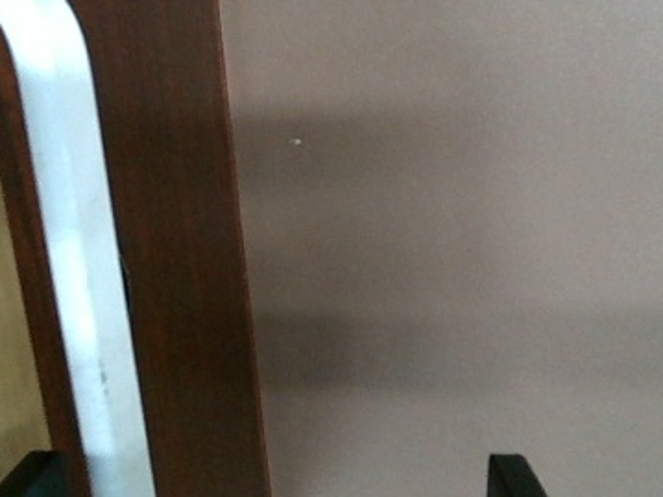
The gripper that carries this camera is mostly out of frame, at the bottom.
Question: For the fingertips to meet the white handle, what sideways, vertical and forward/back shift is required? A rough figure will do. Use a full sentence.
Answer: The fingertips will meet the white handle after a gripper-frame move of 0.04 metres to the left, 0.10 metres up and 0.03 metres back.

